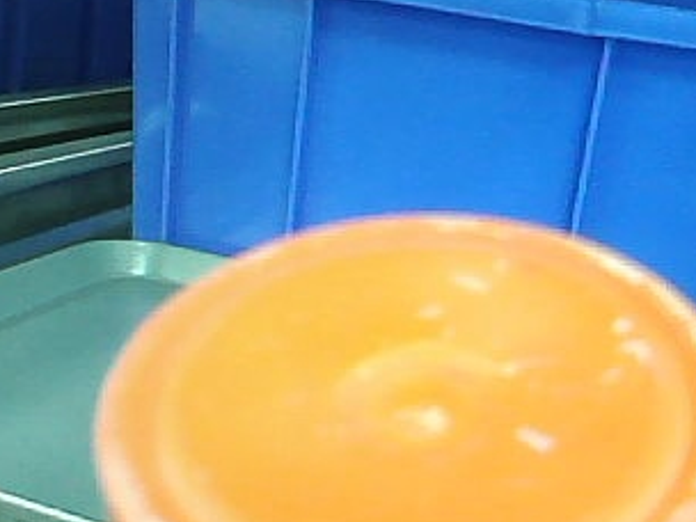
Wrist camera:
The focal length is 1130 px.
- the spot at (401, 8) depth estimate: 505 millimeters.
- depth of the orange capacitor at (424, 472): 76 millimeters.
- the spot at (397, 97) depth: 521 millimeters.
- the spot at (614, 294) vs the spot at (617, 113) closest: The spot at (614, 294).
